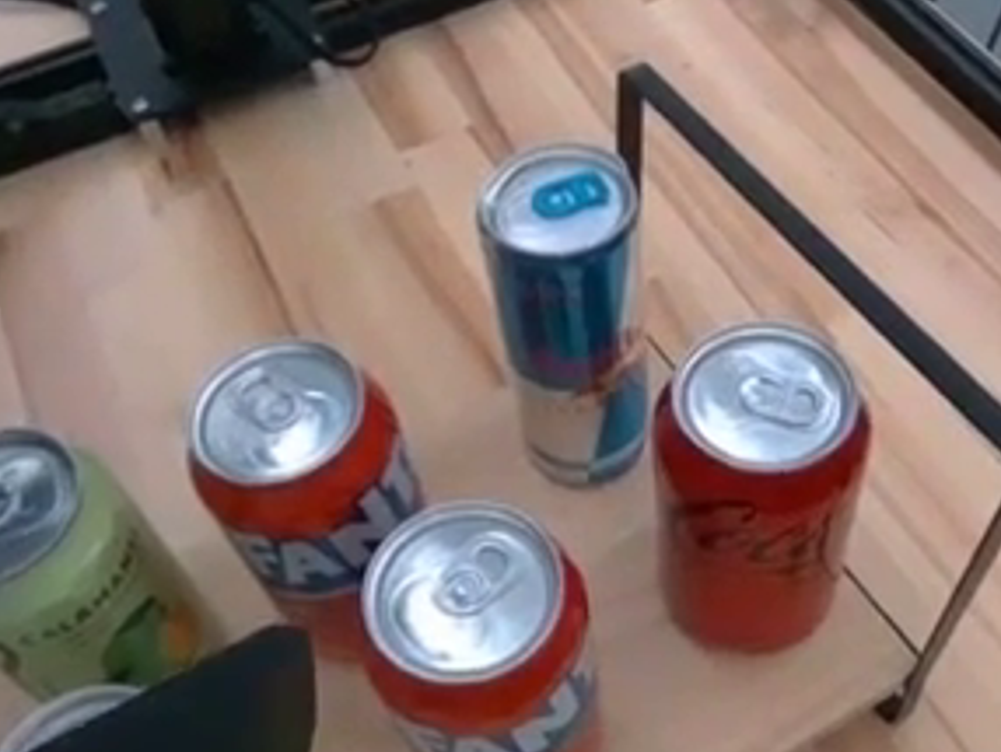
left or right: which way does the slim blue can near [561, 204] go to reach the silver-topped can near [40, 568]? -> Left
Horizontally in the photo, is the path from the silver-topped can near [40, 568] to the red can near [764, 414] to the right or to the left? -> Right
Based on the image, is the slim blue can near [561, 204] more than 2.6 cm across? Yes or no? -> Yes
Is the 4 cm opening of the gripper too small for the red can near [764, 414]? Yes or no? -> Yes
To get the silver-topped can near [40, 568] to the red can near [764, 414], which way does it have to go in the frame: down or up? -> Up
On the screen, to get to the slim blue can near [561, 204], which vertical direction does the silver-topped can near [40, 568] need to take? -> Up
